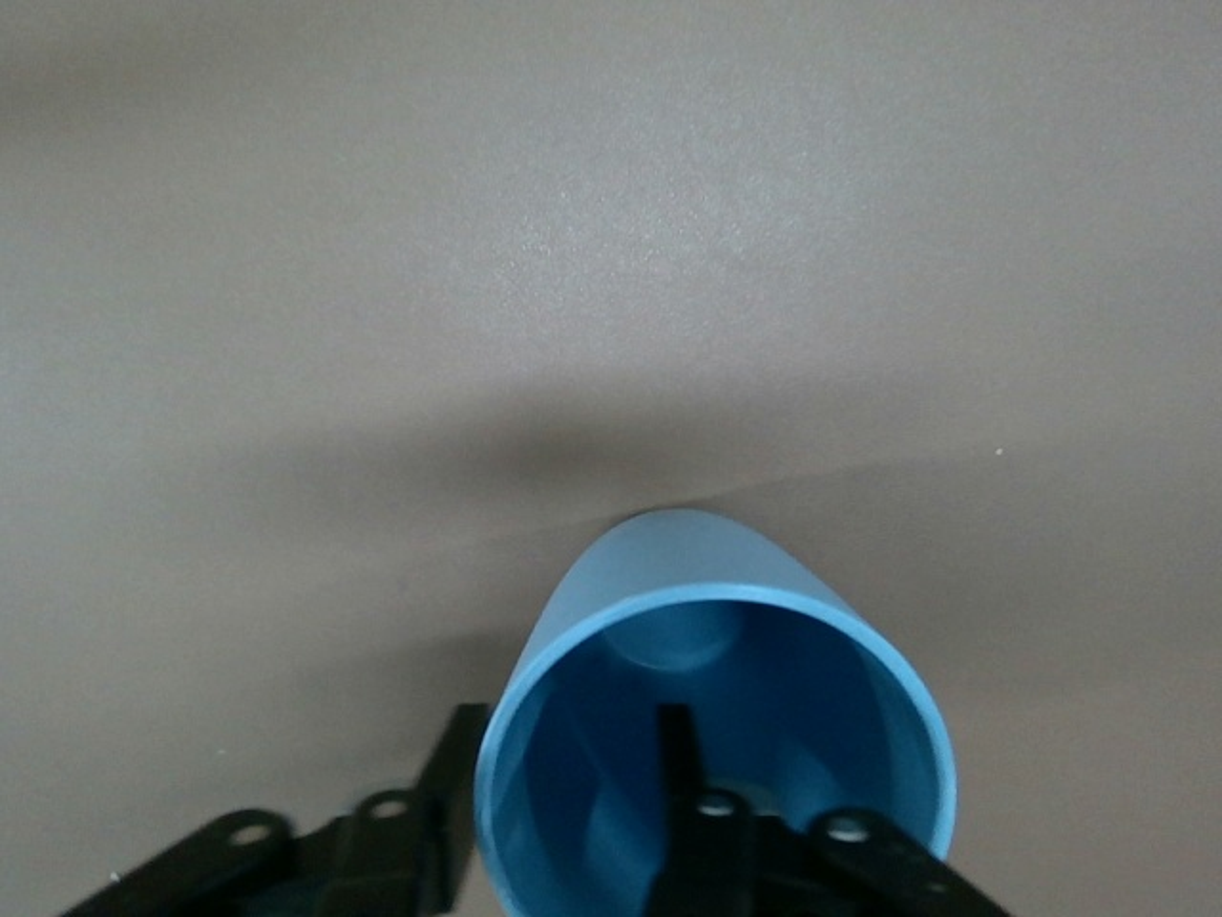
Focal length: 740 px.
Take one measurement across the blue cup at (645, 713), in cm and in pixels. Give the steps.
Physical size ≈ 7.1 cm
Endpoints: (483, 746), (905, 662)
Apparent size = √((905 - 483)² + (746 - 662)²) = 430 px
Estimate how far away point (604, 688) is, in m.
0.20
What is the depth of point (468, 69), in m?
0.19
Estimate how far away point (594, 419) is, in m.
0.21
